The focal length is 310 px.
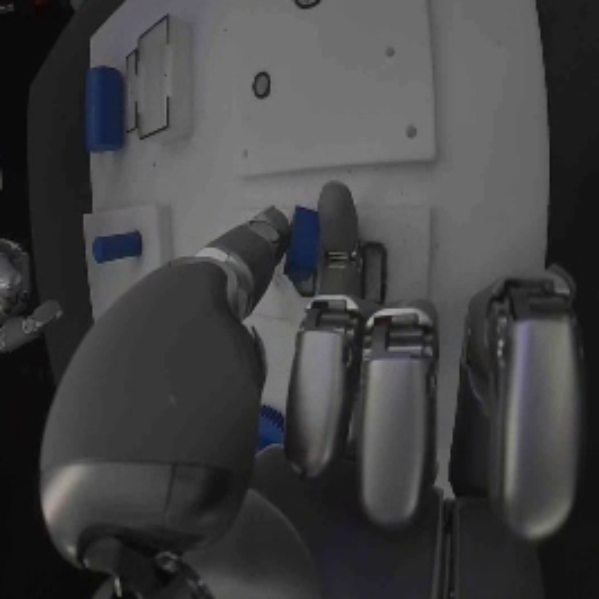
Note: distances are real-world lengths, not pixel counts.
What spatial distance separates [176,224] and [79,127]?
0.744 feet

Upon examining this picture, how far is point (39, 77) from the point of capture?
36.5 cm

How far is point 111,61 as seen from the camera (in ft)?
0.749

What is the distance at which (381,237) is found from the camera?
0.135 metres

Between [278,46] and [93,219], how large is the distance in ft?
0.766

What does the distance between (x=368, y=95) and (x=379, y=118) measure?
1.0 centimetres

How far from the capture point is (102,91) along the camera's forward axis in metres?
0.201

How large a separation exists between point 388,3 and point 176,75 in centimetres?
13.8

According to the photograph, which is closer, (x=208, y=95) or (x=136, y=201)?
(x=208, y=95)

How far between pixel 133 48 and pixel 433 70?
24.8cm

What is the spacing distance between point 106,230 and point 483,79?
296 millimetres

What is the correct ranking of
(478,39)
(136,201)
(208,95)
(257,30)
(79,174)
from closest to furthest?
(478,39) < (257,30) < (208,95) < (136,201) < (79,174)

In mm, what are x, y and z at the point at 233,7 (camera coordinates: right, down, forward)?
(-38, -141, 149)

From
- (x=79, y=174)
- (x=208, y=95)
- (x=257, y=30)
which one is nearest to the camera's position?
(x=257, y=30)

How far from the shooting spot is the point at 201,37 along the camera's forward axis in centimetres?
17.3

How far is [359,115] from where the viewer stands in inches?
5.07

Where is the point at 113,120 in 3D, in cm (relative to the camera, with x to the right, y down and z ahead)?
(-15.9, -12.2, 21.4)

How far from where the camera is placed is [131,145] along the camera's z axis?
0.228 m

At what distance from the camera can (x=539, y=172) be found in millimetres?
102

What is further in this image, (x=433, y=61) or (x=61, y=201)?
(x=61, y=201)

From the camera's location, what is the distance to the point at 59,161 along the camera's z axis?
33.5cm

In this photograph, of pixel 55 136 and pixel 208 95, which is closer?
pixel 208 95

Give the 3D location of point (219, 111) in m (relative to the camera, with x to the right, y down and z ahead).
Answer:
(-0.050, -0.096, 0.176)
